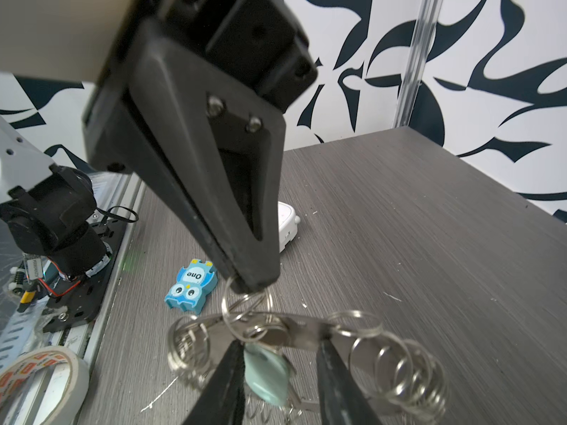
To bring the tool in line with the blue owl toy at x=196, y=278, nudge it left.
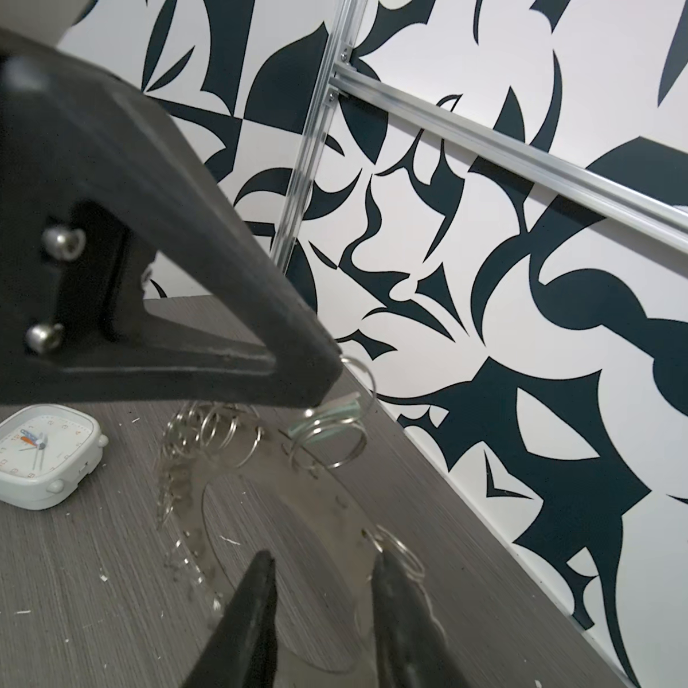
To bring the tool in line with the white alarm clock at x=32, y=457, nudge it left.
